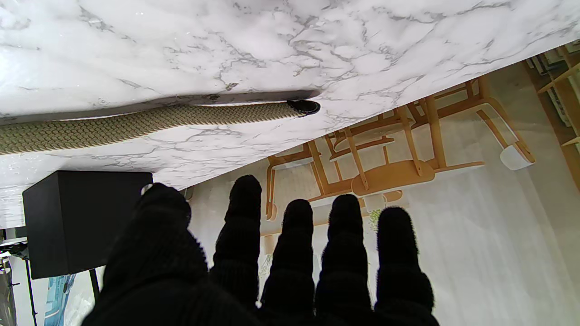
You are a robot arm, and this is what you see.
Does the surface at x=563, y=14 appear closer to the camera than the box near x=75, y=222 in this picture? Answer: yes
Report the depth value at the surface at x=502, y=26. No need to be exact. Answer in a sentence. Answer: From where the picture was taken, the surface at x=502, y=26 is about 229 mm away.
Which is nearest the camera out of the belt near x=136, y=124 and the surface at x=266, y=19? Answer in a sentence. Answer: Between the belt near x=136, y=124 and the surface at x=266, y=19, the lens is nearest to the surface at x=266, y=19.
From the camera, how far is the surface at x=13, y=287? No need to be exact. Answer in a sentence. Answer: From the lens, the surface at x=13, y=287 is about 2348 mm away.
